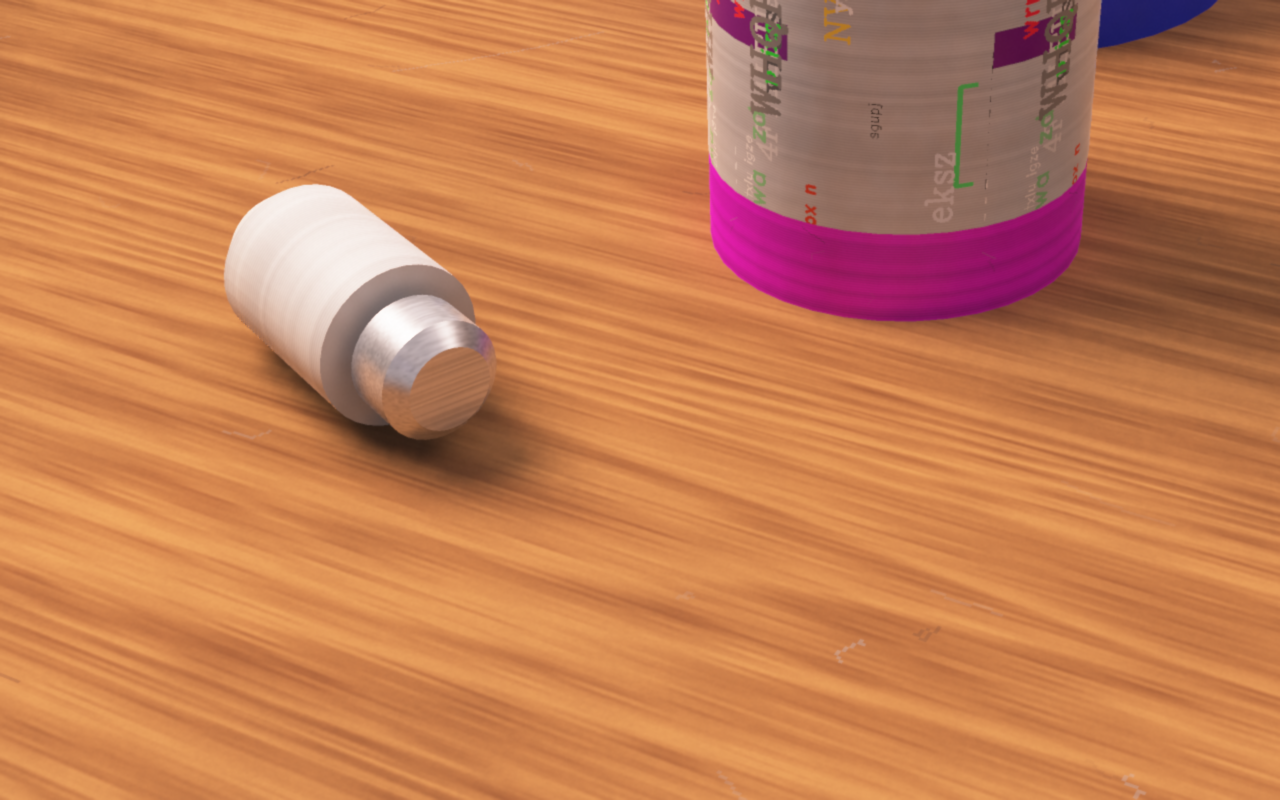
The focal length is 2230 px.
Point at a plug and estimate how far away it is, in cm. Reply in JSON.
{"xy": [359, 312], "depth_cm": 30.4}
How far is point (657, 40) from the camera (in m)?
0.425
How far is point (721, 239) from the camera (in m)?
0.351
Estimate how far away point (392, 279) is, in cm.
30.5
